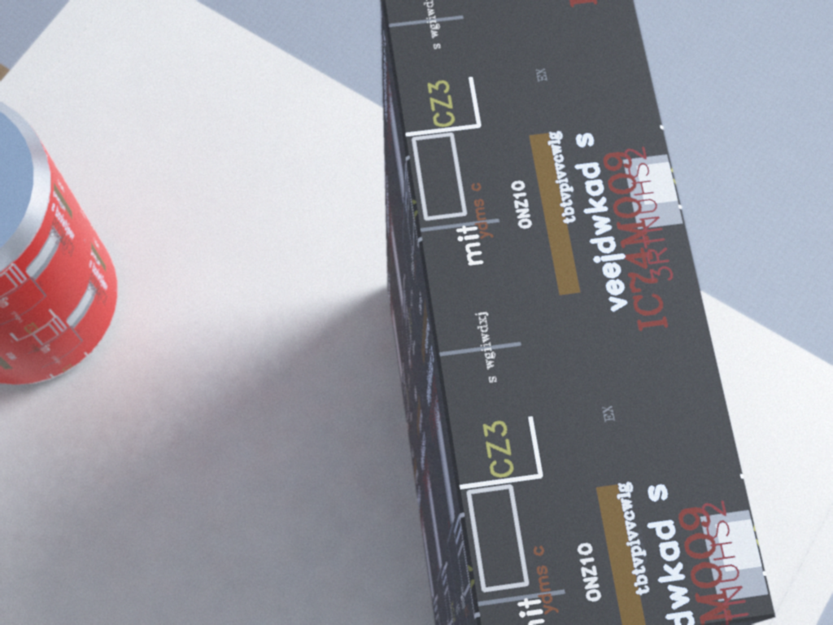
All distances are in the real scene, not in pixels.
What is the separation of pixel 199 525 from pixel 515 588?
0.785ft

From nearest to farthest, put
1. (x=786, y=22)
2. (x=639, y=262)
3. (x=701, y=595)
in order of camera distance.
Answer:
(x=701, y=595), (x=639, y=262), (x=786, y=22)

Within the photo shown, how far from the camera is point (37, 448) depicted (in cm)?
47.4

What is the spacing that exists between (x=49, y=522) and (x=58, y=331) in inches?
3.00

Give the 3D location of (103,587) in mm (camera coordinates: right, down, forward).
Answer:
(-118, 104, 457)

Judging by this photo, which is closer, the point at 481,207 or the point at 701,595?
the point at 701,595

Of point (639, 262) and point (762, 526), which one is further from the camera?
point (762, 526)

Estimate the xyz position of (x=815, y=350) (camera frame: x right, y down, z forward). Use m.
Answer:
(0.567, 0.054, 1.725)

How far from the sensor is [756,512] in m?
0.470

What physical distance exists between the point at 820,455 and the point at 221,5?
62.39 inches

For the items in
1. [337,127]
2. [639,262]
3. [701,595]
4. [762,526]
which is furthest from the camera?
[337,127]

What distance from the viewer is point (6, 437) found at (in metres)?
0.475

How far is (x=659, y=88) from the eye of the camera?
1.859 m

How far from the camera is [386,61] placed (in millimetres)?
309

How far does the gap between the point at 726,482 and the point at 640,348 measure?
0.034 m

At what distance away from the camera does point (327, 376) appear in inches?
19.10

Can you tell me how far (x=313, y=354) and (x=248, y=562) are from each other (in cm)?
8.6

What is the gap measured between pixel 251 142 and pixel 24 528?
18.3 cm

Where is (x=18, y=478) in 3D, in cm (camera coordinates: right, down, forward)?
(-15.4, 6.4, 47.0)

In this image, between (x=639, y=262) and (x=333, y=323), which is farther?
(x=333, y=323)

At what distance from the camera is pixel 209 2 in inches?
74.68

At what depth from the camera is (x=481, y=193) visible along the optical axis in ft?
0.919

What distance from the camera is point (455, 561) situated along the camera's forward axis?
0.293 m
